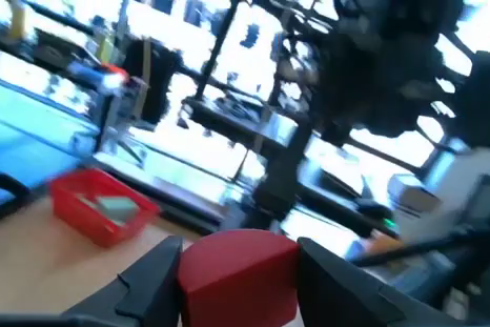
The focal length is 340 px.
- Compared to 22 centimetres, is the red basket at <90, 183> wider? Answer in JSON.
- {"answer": false}
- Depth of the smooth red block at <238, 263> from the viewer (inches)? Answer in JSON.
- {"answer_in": 4}
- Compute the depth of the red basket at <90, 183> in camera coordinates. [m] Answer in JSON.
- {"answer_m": 0.61}
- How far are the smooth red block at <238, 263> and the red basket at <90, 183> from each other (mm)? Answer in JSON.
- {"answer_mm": 563}
